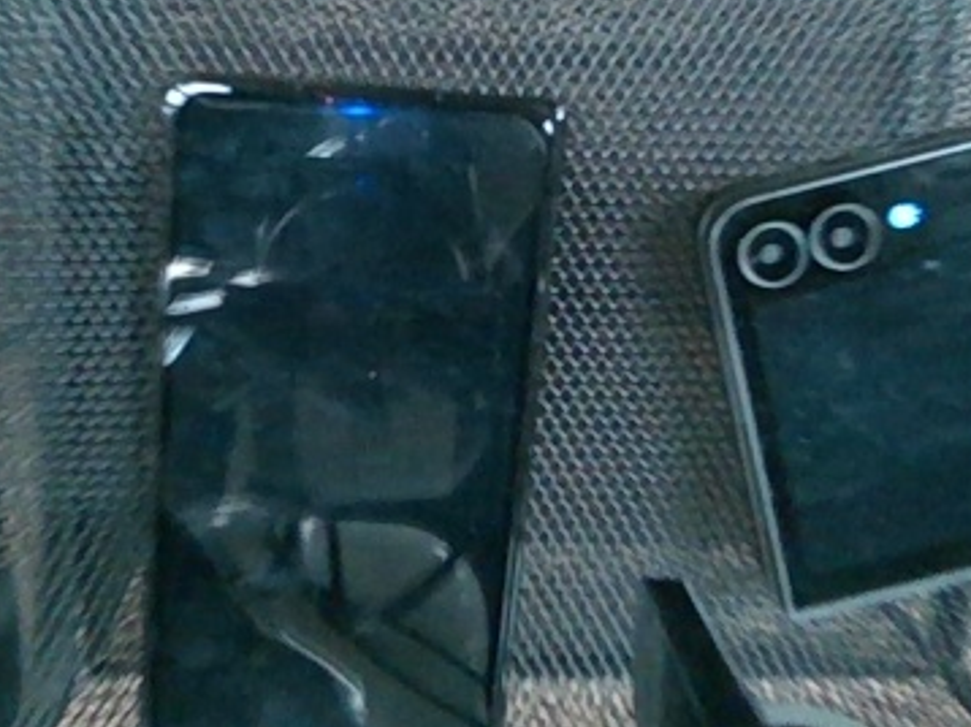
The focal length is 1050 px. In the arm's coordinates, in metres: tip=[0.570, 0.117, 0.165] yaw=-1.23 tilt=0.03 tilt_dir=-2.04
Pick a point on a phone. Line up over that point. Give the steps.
Phone: pixel (915, 305)
Going straight down, the gripper lands at: (344, 488)
Offset right in the picture ≈ 0.106 m
Offset up in the picture ≈ 0.039 m
Picture right, in the arm's axes = (cos(yaw), sin(yaw)) = (cos(-1.23), sin(-1.23)) = (0.334, -0.942)
Picture up, in the arm's axes = (-sin(yaw), cos(yaw)) = (0.942, 0.334)
Move = offset right × picture right + offset up × picture up = 0.106 × (0.334, -0.942) + 0.039 × (0.942, 0.334) = (0.072, -0.087) m
Goal = tip + move = (0.570, 0.117) + (0.072, -0.087) = (0.642, 0.030) m
Length of the move = √(0.072² + (-0.087)²) = 0.113 m
Lined up to begin with (within 0.02 m)? 0.113 ≥ 0.02, so no
